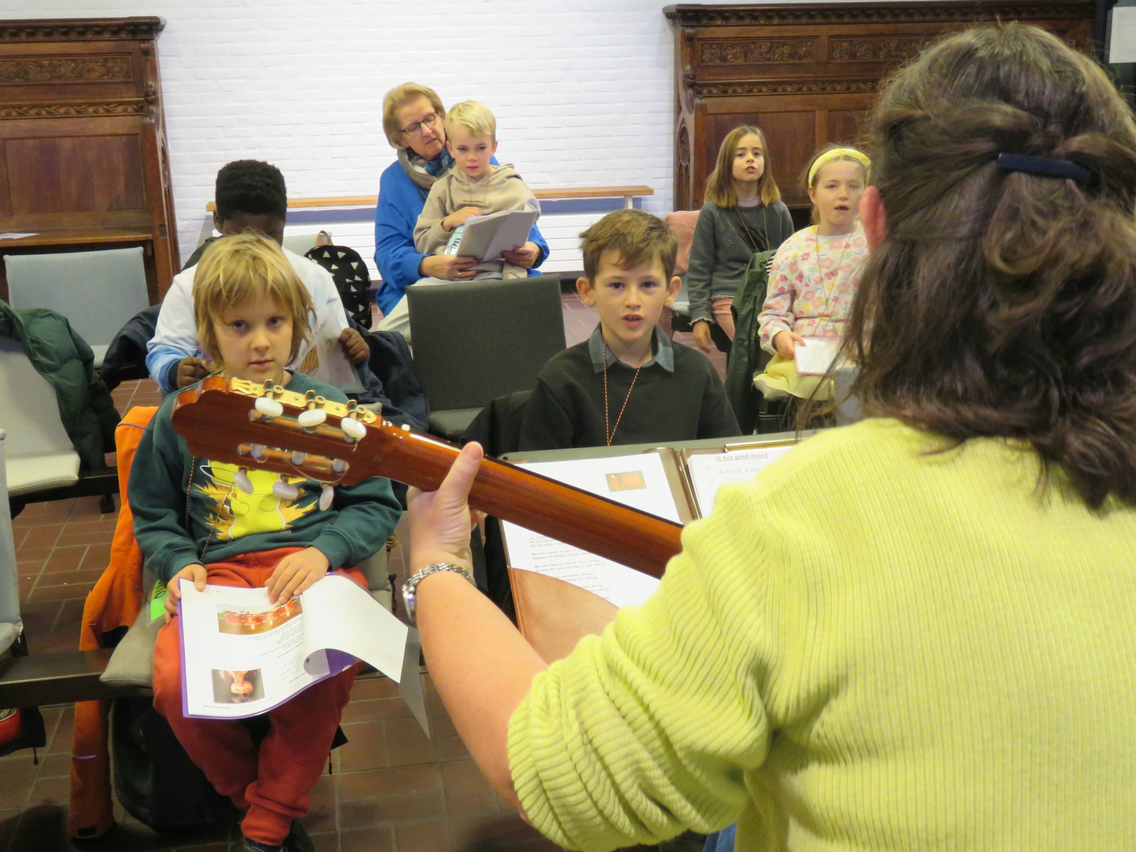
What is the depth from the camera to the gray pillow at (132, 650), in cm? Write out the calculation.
Opposite edges: (147, 605), (107, 685)
Real size across the line of sight: about 15.3 cm
Apparent size = sqrt((147 - 107)^2 + (685 - 605)^2) = 89 px
Focal length: about 1030 px
Depth = focal length * real size / apparent size = 1030 * 15.3 / 89 = 177.1 cm
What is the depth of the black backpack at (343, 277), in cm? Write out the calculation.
Opposite edges: (311, 248), (371, 327)
Real size across the line of sight: about 34.9 cm
Apparent size = sqrt((371 - 311)^2 + (327 - 248)^2) = 99 px
Depth = focal length * real size / apparent size = 1030 * 34.9 / 99 = 363.1 cm
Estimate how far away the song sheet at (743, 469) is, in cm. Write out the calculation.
Opposite edges: (685, 457), (792, 447)
Real size across the line of sight: about 17.7 cm
Apparent size = sqrt((792 - 685)^2 + (457 - 447)^2) = 107 px
Depth = focal length * real size / apparent size = 1030 * 17.7 / 107 = 170.4 cm
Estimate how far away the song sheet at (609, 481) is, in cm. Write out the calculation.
Opposite edges: (503, 521), (679, 521)
Real size across the line of sight: about 26.9 cm
Apparent size = 679 - 503 = 176 px
Depth = focal length * real size / apparent size = 1030 * 26.9 / 176 = 157.4 cm
